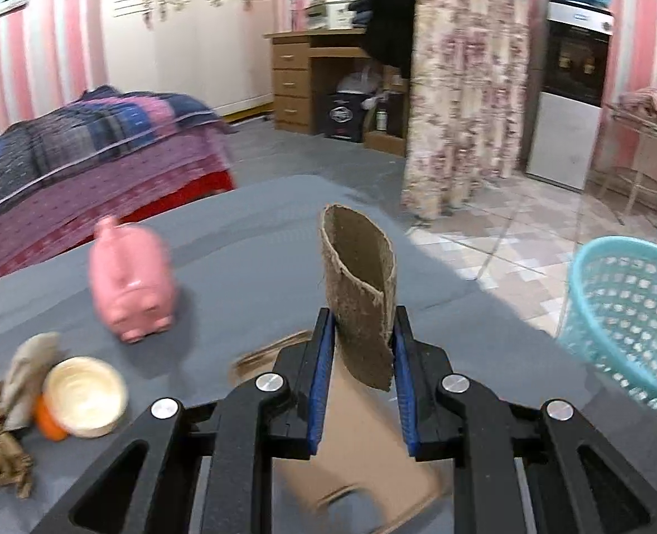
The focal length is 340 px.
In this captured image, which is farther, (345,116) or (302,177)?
(345,116)

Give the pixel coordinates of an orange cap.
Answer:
(49,421)

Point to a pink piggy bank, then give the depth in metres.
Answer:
(133, 275), 0.229 metres

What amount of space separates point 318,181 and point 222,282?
211mm

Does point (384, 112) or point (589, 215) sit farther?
point (384, 112)

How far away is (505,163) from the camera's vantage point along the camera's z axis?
1443mm

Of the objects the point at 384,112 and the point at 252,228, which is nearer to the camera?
the point at 252,228

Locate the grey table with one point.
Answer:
(250,236)

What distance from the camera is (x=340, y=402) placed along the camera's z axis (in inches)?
8.24

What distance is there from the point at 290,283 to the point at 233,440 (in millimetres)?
244

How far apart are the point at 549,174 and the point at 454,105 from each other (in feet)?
3.198

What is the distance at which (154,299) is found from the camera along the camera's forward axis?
238 millimetres

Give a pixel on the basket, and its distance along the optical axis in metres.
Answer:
[641, 326], 0.329 metres

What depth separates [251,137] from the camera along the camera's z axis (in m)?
2.305

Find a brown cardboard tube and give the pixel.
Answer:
[359, 281]

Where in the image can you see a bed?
[55, 169]

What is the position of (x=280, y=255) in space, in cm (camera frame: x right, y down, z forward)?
(-4.7, -1.1, 33.5)

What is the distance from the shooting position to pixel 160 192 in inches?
42.59

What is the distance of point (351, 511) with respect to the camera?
155 millimetres

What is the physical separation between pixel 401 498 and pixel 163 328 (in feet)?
0.707

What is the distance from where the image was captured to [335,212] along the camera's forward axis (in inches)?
4.63

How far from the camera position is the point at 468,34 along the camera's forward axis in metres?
0.864

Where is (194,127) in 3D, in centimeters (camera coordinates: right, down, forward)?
(-47.8, -47.1, 106.8)
